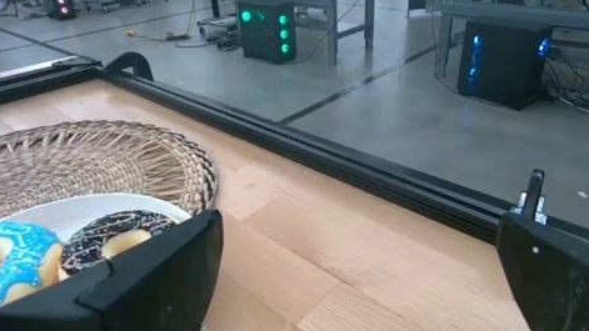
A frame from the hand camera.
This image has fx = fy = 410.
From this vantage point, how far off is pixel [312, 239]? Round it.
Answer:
About 33 centimeters from the camera.
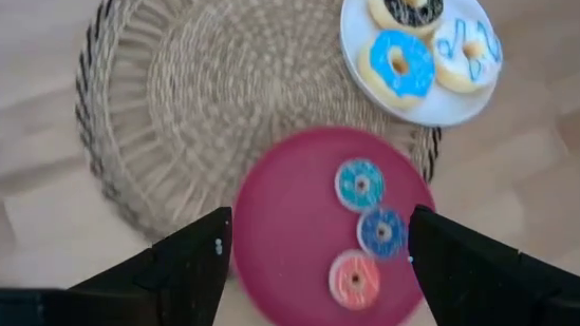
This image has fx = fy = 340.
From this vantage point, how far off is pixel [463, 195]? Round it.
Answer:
About 38 centimeters from the camera.
